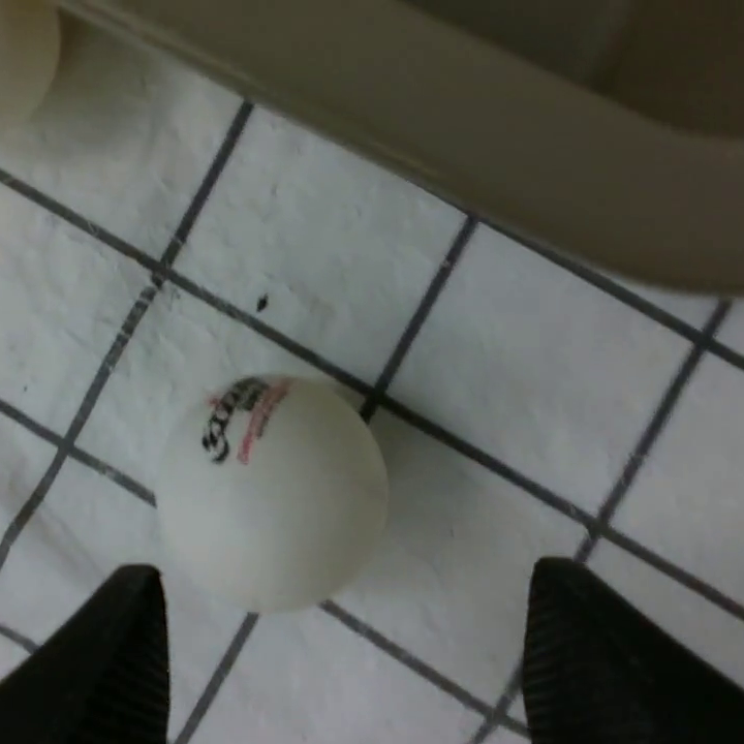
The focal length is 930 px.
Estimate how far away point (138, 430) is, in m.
0.186
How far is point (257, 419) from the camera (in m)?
0.154
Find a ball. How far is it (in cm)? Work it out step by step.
Position in the image: (271, 473)
Edge pixels: (172, 554), (371, 436)
Size in the image = sqrt((371 - 172)^2 + (554 - 436)^2) = 231 px
Physical size ≈ 3.9 cm
Depth = focal length * physical size / size in the image = 930 * 3.9 / 231 = 15.7 cm
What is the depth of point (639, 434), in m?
0.178
